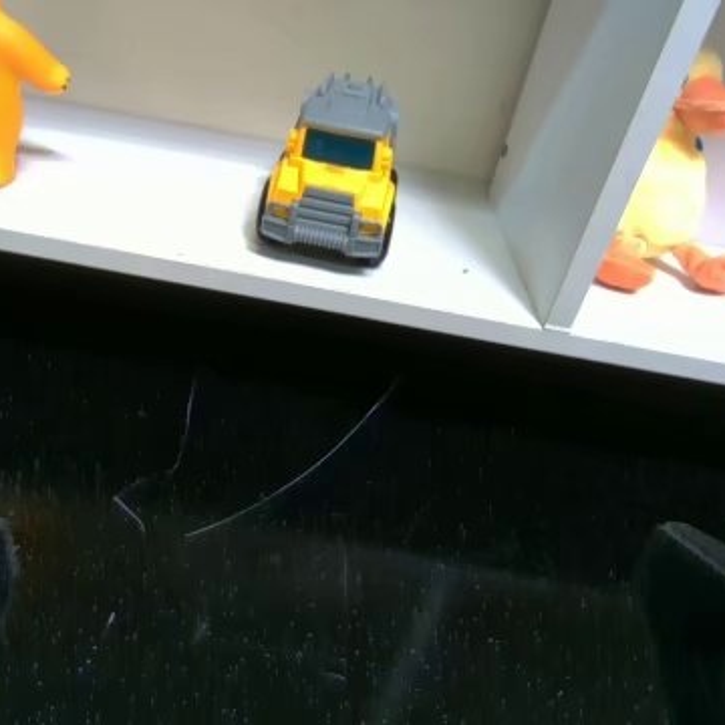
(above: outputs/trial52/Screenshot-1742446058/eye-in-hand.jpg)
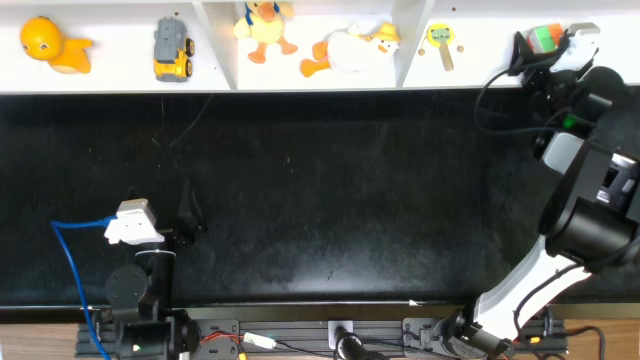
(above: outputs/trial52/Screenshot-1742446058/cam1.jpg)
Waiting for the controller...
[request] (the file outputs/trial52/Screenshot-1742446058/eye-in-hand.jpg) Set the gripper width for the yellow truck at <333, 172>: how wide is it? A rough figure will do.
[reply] About 2 in.
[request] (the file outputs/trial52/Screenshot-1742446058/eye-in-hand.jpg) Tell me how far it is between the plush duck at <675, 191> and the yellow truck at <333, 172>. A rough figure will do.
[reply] Approximately 8 in.
